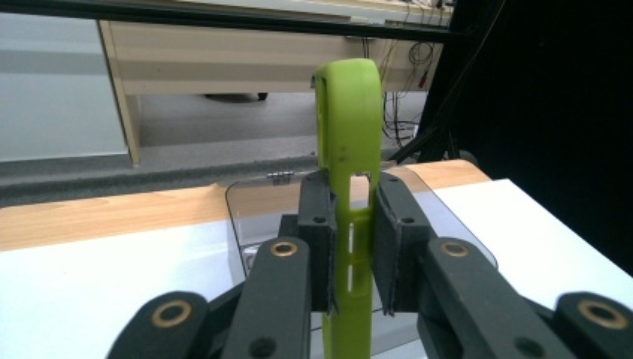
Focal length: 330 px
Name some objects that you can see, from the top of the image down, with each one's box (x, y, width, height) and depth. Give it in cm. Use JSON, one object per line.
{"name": "black curtain", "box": [454, 0, 179, 274], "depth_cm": 126.0}
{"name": "black cable", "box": [409, 42, 24, 24], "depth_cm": 163.0}
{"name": "black cable", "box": [418, 43, 16, 47], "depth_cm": 173.9}
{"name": "white paper sheet", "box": [436, 180, 197, 128], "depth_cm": 46.8}
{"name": "white paper sheet", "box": [0, 221, 233, 138], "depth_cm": 30.9}

